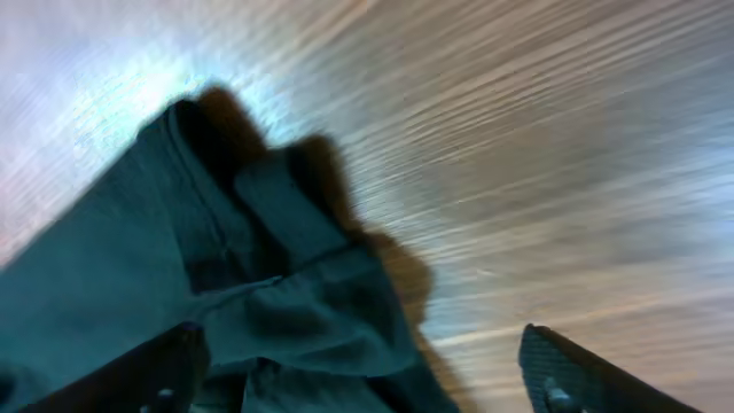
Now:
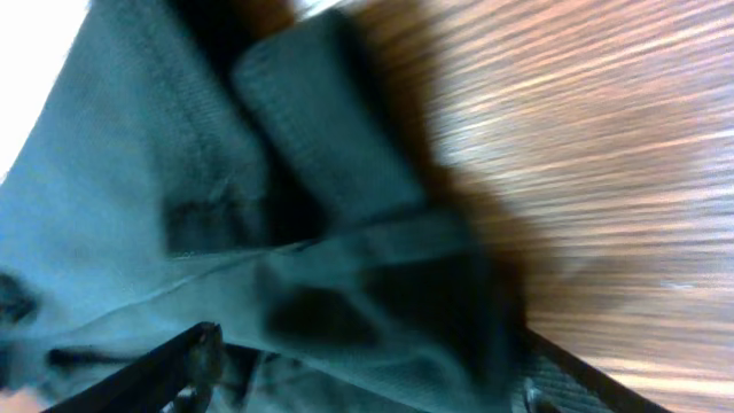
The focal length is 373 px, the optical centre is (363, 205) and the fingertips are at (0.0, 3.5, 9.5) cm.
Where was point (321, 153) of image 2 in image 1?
[286, 222]
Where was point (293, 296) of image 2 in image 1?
[274, 311]
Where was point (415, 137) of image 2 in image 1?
[338, 209]
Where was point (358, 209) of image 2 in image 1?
[310, 252]
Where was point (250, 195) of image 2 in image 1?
[243, 250]
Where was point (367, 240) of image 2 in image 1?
[317, 269]
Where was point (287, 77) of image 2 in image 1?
[267, 182]
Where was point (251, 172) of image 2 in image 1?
[243, 236]
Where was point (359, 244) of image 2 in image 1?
[313, 273]
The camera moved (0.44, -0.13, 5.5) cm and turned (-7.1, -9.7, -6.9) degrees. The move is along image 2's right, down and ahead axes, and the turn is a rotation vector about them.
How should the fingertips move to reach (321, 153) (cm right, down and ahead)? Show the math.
Same point in image 1: (286, 222)
Lens distortion: small
With the camera's turn undone = (286, 222) rotated by (7.1, 9.7, 6.9) degrees = (351, 170)
Parallax in x = 351 − 321 = 30 px
Pixels from centre = 351 − 363 = -12 px
Depth = (focal length × move right − pixels from centre × move ahead) / parallax = (373 × 0.44 − (-12) × 5.5) / 30 = (164.12 − (-66)) / 30 = 230.12 / 30 = 7.7 cm
Right of the camera = (x − centre x) × depth / focal length = (321 − 363) × 7.7 / 373 = -0.9 cm
Down from the camera = (y − centre y) × depth / focal length = (153 − 205) × 7.7 / 373 = -1.1 cm
Offset = (right, down, depth) − fingertips = (-0.9, -1.1, 7.7) − (0.0, 3.5, 9.5) = (-0.9, -4.6, -1.8) cm
Is that point where the fingertips would close? no
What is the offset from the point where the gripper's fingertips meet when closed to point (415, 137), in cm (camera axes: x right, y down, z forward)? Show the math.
Same point in image 1: (338, 209)
Lens distortion: small
With the camera's turn undone = (338, 209) rotated by (7.1, 9.7, 6.9) degrees = (404, 163)
Parallax in y = 163 − 137 = 26 px
Pixels from centre = 163 − 205 = -42 px
Depth = (focal length × move down − pixels from centre × move ahead) / parallax = (373 × (-0.13) − (-42) × 5.5) / 26 = (-48.49 − (-231)) / 26 = 182.51 / 26 = 7.0 cm
Right of the camera = (x − centre x) × depth / focal length = (415 − 363) × 7.0 / 373 = 1.0 cm
Down from the camera = (y − centre y) × depth / focal length = (137 − 205) × 7.0 / 373 = -1.3 cm
Offset = (right, down, depth) − fingertips = (1.0, -1.3, 7.0) − (0.0, 3.5, 9.5) = (1.0, -4.8, -2.5) cm
Is that point where the fingertips would close? no
